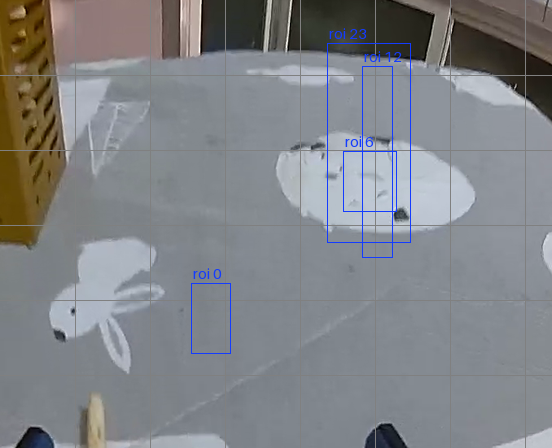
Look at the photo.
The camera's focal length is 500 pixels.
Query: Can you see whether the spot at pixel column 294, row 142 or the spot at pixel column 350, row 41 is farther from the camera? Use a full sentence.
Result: Of the spot at pixel column 294, row 142 and the spot at pixel column 350, row 41, the more remote from the camera is the spot at pixel column 350, row 41.
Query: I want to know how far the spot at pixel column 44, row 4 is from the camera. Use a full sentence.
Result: The depth of the spot at pixel column 44, row 4 is 20.3 cm.
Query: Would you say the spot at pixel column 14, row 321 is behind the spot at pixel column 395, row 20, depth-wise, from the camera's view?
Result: No
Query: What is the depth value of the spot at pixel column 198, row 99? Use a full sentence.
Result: From the lens, the spot at pixel column 198, row 99 is about 31.9 cm away.
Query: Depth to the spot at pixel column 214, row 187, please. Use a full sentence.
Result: The camera's distance to the spot at pixel column 214, row 187 comes out to 24.5 cm.
